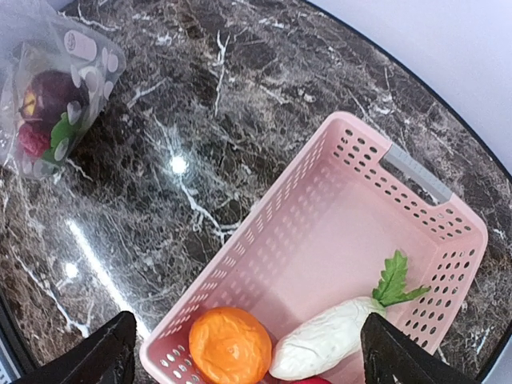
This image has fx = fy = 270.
**Question:** Which side is the pink basket at <308, 251> on compared to the orange fruit at <230, 344> in the image, right or left? Return JSON.
**Answer:** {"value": "right"}

**Question:** To be placed on the pink basket at <308, 251>, does the orange fruit at <230, 344> have to go down or up in the frame? Return JSON.
**Answer:** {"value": "up"}

**Question:** Would the gripper's fingertips be past the pink basket at <308, 251> after a 34 cm push forward? Return JSON.
**Answer:** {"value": true}

